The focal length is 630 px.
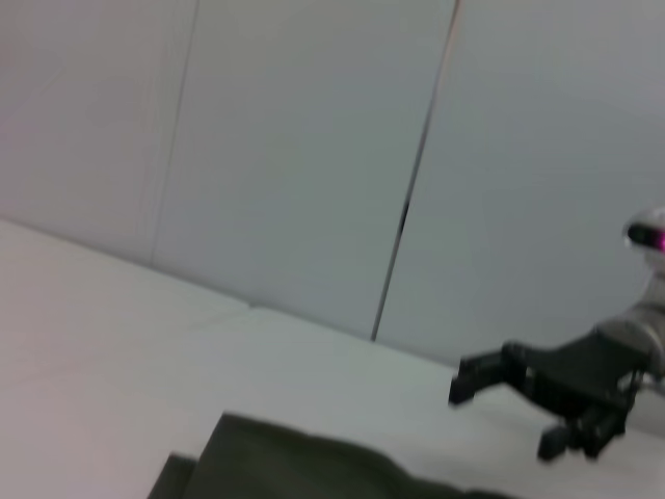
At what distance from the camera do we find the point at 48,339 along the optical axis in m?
0.604

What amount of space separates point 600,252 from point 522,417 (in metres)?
0.203

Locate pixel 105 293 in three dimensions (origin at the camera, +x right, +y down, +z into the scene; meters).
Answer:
(-0.266, 0.049, 0.773)

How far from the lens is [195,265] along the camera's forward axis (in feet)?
2.928

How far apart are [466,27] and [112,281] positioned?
1.752 feet

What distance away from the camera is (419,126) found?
75.2 centimetres

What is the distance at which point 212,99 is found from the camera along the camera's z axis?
2.758 ft

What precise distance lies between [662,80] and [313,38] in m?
0.392

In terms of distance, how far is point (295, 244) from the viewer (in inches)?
32.81

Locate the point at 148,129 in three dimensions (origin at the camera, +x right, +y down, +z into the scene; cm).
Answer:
(-24.6, -17.2, 88.3)

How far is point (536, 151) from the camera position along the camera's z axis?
713 millimetres

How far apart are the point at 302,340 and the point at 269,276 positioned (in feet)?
0.419

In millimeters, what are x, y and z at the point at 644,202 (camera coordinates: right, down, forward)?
(343, -55, 687)

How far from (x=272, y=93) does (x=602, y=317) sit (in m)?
0.478

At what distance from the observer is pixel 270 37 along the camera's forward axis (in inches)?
31.50

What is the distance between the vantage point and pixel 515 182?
2.380 feet

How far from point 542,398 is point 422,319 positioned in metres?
0.375

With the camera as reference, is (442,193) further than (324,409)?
Yes

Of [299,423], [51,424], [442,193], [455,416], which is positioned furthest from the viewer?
[442,193]

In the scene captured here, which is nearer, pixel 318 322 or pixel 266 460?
pixel 266 460

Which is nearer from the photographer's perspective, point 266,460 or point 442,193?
point 266,460

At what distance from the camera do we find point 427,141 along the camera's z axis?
0.752 metres

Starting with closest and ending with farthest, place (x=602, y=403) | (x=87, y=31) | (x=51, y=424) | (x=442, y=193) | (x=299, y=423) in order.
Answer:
(x=602, y=403) < (x=51, y=424) < (x=299, y=423) < (x=442, y=193) < (x=87, y=31)
